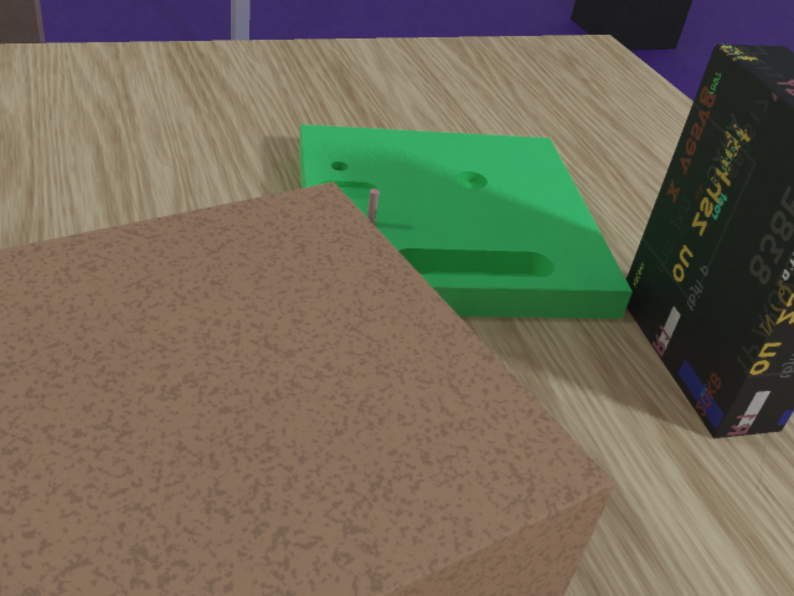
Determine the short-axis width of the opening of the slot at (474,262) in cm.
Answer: 2.3 centimetres
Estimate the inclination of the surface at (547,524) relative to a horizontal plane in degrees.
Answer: 90°
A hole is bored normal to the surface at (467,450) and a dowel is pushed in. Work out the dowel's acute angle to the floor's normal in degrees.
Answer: 0°
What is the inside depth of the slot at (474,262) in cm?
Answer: 1.5 centimetres
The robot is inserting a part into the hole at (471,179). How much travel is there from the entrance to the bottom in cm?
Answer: 0.7 centimetres
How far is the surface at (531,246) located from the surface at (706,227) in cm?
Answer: 10.5 centimetres
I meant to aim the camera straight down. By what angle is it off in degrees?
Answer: 51°
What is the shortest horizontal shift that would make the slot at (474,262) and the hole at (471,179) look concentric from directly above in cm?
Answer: 8.8 centimetres
